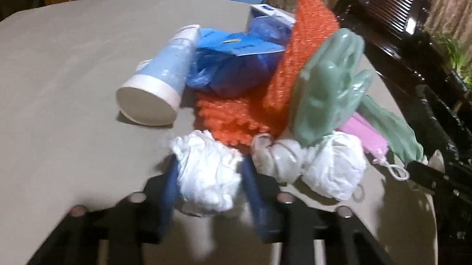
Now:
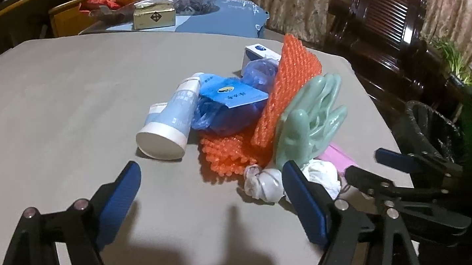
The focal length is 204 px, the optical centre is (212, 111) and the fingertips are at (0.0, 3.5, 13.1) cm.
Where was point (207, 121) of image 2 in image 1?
[207, 77]
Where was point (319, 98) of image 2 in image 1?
[344, 55]
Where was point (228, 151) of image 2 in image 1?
[234, 113]
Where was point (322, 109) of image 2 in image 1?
[347, 70]
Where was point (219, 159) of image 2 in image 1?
[223, 121]
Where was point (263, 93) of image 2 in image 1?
[277, 46]
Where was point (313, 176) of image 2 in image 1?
[337, 152]
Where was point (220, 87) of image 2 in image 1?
[224, 40]
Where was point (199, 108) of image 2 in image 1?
[197, 63]
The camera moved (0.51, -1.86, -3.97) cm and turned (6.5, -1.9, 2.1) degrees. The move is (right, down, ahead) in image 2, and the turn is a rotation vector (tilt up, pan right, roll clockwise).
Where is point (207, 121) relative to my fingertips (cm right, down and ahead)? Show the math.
Same point in image 1: (207, 77)
Lens distortion: small
Corrected for the turn = (207, 77) rotated by (-6.5, 1.9, -2.1) degrees = (213, 101)
Shift in y = 101 - 121 = -20 px
Pixels from centre = 101 - 111 = -10 px
Depth = (focal length * move down - pixels from centre * move ahead) / shift = (204 * (-1.86) - (-10) * (-3.97)) / (-20) = (-379.44 - 39.7) / (-20) = -419.14 / (-20) = 21.0 cm
Right of the camera = (x - centre x) * depth / focal length = (207 - 212) * 21.0 / 204 = -0.5 cm
Down from the camera = (y - centre y) * depth / focal length = (121 - 111) * 21.0 / 204 = 1.0 cm
From the fingertips = (right, down, depth) - fingertips = (-0.5, 1.0, 21.0) - (0.0, 3.5, 13.1) = (-0.5, -2.5, 7.9) cm
Is that point where the fingertips would close? no
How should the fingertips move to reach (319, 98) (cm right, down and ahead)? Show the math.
Same point in image 1: (344, 55)
Lens distortion: too large to triangulate
Estimated depth: about 16.3 cm
Right of the camera: about 9.5 cm
Down from the camera: about -1.2 cm
From the fingertips = (right, down, depth) - fingertips = (9.5, -1.2, 16.3) - (0.0, 3.5, 13.1) = (9.5, -4.7, 3.2) cm
Is that point where the fingertips would close? no
